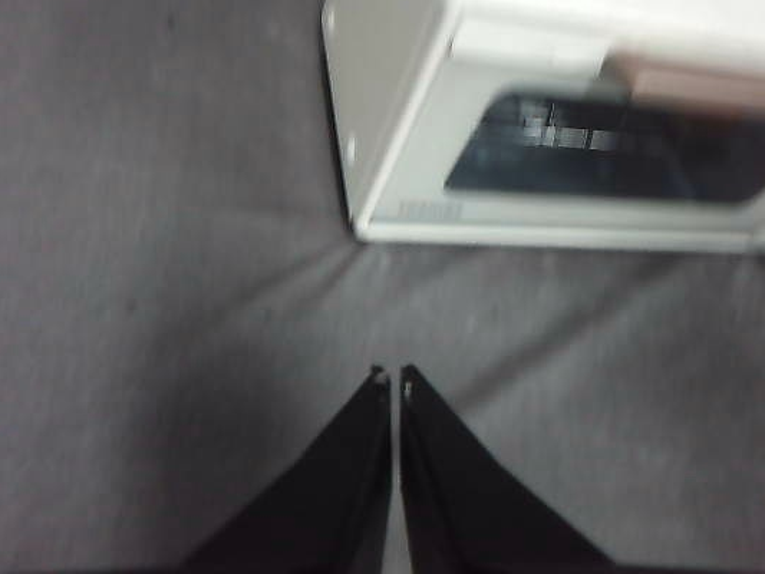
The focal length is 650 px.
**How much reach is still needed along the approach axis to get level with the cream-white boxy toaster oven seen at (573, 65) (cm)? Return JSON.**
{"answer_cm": 20.1}

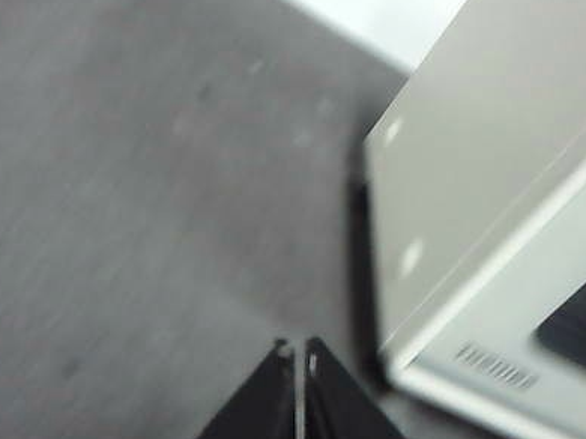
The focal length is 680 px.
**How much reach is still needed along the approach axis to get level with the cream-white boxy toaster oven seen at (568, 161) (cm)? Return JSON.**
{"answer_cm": 12.9}

